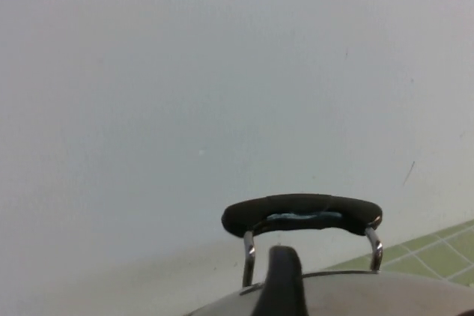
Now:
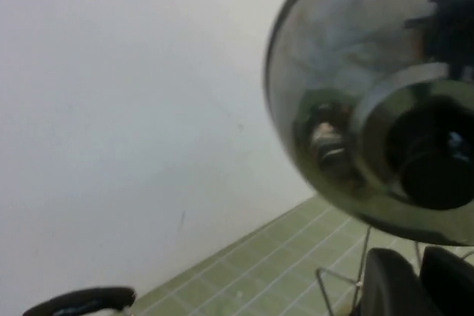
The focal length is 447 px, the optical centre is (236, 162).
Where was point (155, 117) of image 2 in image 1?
[403, 22]
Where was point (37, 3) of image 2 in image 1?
out of view
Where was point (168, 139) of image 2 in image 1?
[410, 59]
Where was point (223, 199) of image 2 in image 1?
[450, 166]
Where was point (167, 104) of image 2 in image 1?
[421, 8]
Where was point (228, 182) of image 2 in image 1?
[461, 144]
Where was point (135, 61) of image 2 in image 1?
out of view
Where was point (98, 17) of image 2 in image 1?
out of view
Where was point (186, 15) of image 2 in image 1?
out of view
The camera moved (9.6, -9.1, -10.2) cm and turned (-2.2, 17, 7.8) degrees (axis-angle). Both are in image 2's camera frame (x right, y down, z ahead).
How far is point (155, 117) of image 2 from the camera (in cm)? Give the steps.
In image 1: (403, 22)
Lens distortion: small
Without the rotation = (403, 22) rotated by (2.2, -17, -7.8) degrees = (244, 0)
Shift in y = 0 - 117 = -117 px
Pixels from centre = 0 - 162 = -162 px
Depth = (focal length · move down - pixels from centre · move ahead) / shift = (447 · (-9.1) - (-162) · (-10.2)) / (-117) = (-4067.7 - 1652.4) / (-117) = -5720.1 / (-117) = 48.9 cm
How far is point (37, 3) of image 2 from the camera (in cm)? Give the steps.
In image 1: out of view, so can't triangulate
Depth by eye ≈ 36.2 cm
